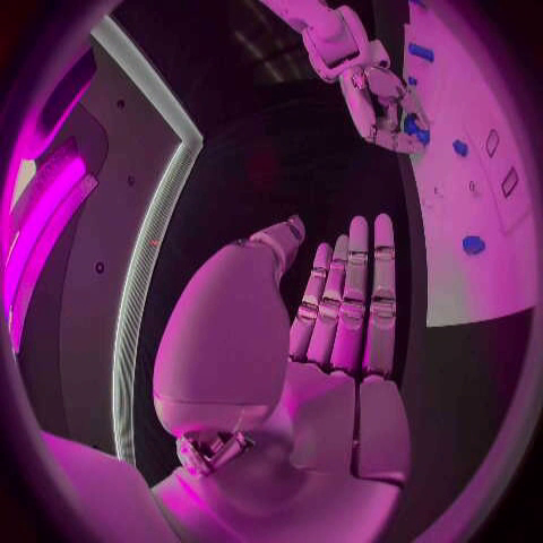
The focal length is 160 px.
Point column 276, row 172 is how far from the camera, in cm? 80.1 cm from the camera.
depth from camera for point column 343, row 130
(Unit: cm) About 67.7 cm.
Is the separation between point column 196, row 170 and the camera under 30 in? Nope
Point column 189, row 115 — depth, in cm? I'd estimate 121.5 cm.
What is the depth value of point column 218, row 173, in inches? Close to 41.4 in.
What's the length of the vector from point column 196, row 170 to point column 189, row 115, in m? Looks like 0.631 m.
